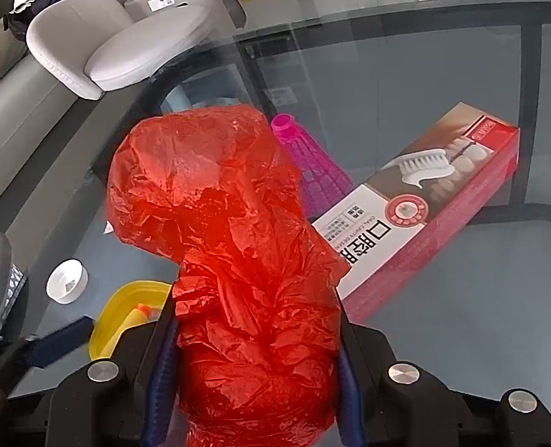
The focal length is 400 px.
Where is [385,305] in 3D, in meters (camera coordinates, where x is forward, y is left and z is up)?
(0.231, -0.066, -0.049)

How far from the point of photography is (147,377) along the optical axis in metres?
0.076

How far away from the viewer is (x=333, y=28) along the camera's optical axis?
1.622 feet

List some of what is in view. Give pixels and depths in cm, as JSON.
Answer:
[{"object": "long box", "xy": [420, 215], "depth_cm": 20.9}, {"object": "crumpled red bag", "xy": [243, 281], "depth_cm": 9.5}]

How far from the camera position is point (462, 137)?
235 mm

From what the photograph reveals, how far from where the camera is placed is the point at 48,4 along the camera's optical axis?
3.299ft

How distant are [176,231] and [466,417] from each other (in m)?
0.082

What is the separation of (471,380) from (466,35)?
40.0 centimetres

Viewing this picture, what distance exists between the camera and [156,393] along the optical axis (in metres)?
0.073

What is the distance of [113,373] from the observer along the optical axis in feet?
0.237

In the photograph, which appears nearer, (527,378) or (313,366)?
(313,366)

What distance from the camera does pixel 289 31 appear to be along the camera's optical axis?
0.519 metres

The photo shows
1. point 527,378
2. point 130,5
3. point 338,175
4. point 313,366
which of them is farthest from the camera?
point 130,5

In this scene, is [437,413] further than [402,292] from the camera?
No

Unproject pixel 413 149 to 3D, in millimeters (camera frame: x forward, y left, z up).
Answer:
(242, -88, 46)

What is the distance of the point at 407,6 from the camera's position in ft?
1.517

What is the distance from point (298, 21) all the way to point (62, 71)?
1.638 feet

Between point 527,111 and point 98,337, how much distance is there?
1.286 feet
